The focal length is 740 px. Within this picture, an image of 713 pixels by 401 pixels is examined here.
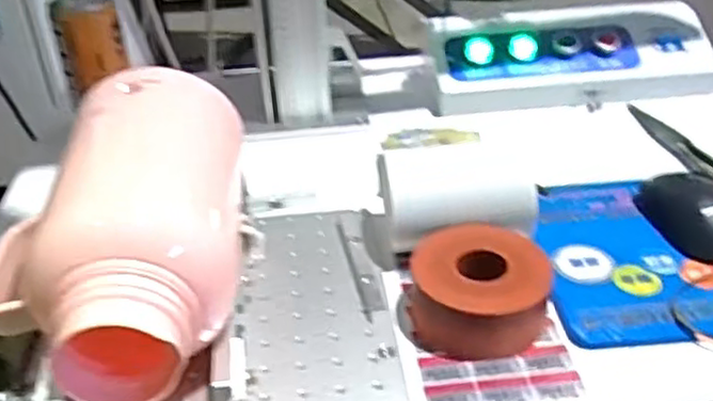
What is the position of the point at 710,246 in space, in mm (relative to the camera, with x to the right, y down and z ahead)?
(281, 37, 588)

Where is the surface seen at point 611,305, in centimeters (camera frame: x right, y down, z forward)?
(18.9, 7.8, 54.9)

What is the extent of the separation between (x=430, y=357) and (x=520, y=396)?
6.7 cm

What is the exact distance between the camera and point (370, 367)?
19.63 inches

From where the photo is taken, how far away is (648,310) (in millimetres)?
545

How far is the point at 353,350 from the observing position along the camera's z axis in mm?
510

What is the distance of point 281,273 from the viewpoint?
579mm

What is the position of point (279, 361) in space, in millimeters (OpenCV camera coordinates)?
(-53, 109, 502)

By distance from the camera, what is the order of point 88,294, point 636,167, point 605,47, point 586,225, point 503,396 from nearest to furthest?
1. point 88,294
2. point 503,396
3. point 586,225
4. point 636,167
5. point 605,47

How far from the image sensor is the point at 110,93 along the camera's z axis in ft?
1.750

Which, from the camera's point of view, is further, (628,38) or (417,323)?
(628,38)

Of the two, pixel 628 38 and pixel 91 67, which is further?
pixel 628 38

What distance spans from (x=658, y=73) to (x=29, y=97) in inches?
39.72

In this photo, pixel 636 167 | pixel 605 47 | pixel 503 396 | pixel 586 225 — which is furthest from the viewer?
pixel 605 47

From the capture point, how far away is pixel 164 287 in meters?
0.422

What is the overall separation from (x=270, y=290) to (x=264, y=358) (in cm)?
7.2

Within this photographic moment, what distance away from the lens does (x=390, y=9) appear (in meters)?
2.444

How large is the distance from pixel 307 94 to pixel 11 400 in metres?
0.412

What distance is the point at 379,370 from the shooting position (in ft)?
1.626

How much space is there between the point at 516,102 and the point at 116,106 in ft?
1.484

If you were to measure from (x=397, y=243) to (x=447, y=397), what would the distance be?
0.139m

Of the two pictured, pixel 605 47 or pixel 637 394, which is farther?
pixel 605 47

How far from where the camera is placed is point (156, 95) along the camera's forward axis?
534 mm
